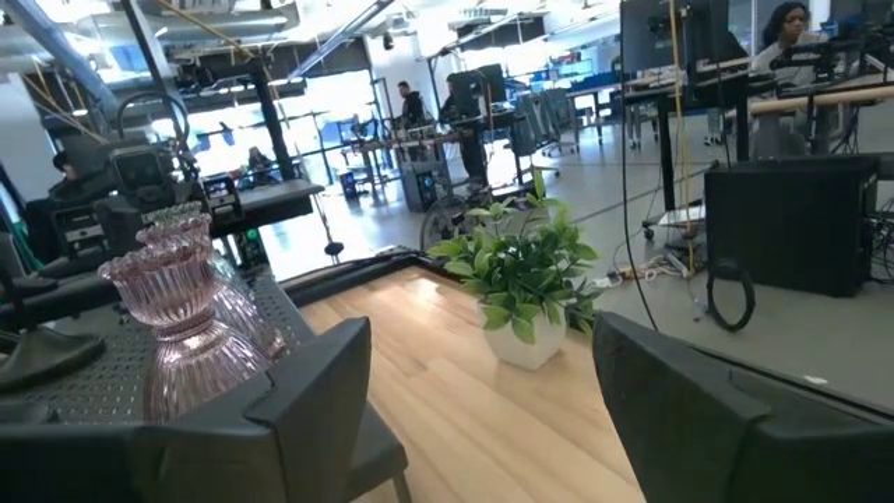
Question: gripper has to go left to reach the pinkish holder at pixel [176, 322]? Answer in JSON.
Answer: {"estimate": true}

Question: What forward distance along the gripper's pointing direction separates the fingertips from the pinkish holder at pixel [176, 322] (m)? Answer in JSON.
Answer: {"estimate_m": 0.060}

